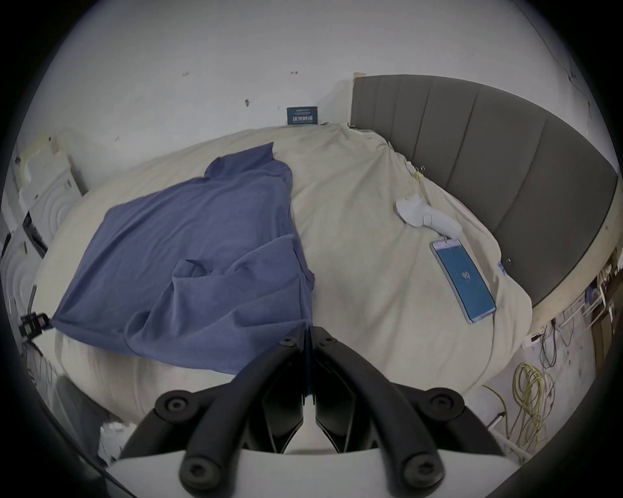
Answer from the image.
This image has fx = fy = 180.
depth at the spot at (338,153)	50.4 centimetres
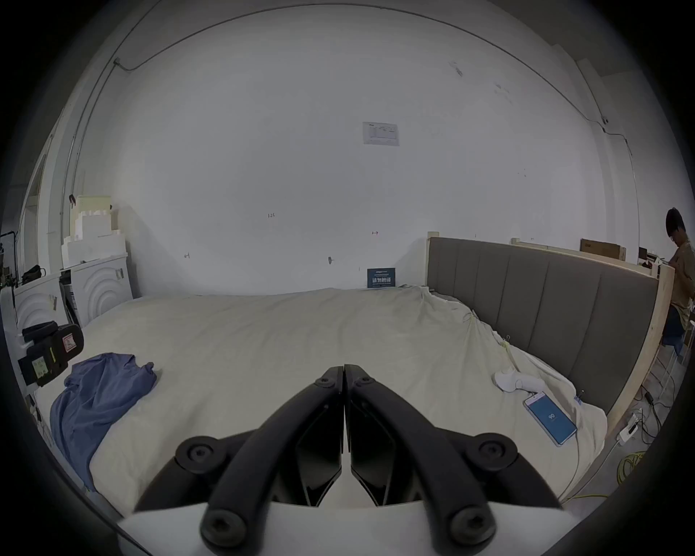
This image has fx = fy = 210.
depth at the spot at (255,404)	35.7 centimetres
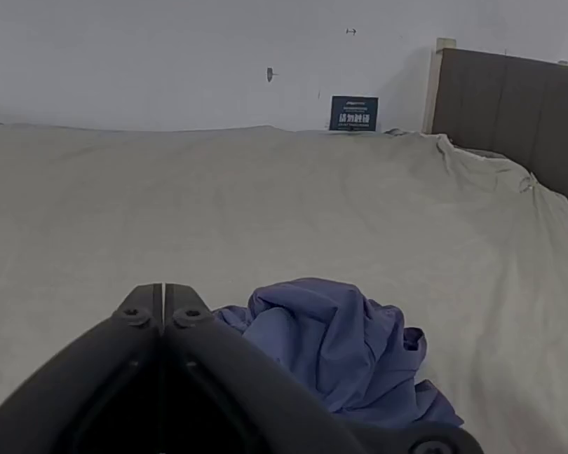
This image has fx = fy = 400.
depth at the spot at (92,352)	7.7 centimetres
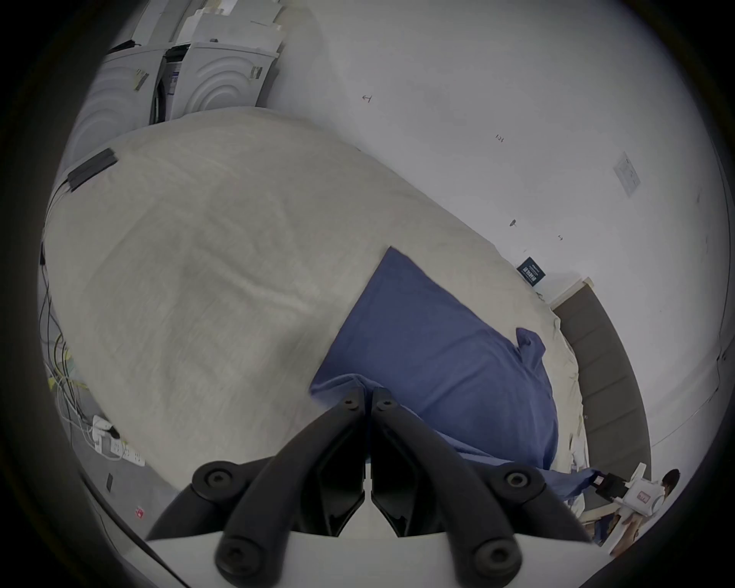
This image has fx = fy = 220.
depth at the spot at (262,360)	21.7 centimetres
